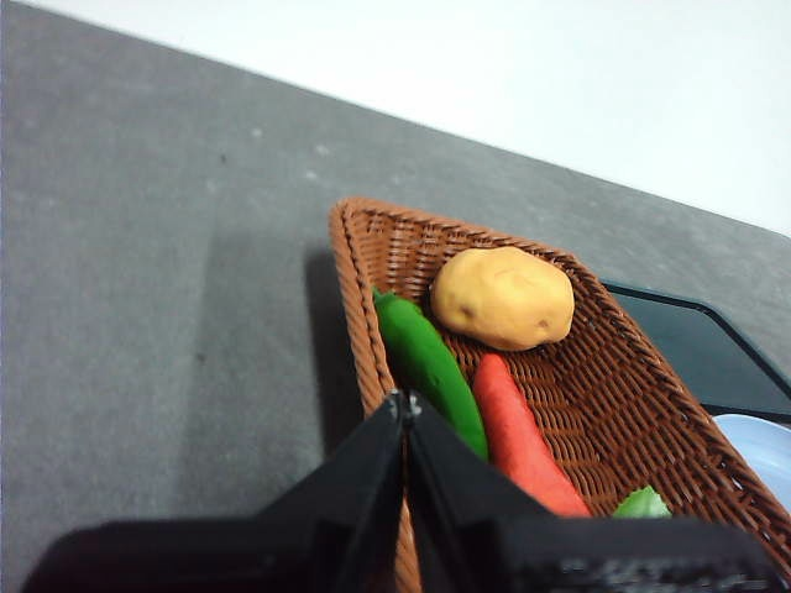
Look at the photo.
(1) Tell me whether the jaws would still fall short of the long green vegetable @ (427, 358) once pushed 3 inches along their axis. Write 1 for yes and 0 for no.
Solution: 1
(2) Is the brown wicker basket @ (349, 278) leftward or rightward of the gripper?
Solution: left
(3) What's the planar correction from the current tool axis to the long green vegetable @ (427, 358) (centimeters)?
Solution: 1.0 centimeters right / 5.9 centimeters down
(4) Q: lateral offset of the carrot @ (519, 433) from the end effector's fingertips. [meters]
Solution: 0.053 meters right
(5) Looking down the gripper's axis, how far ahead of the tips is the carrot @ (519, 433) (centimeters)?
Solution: 12.1 centimeters
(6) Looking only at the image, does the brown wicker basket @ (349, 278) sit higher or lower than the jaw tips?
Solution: higher
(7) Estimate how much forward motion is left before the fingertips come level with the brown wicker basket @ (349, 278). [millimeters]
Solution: 160 millimeters
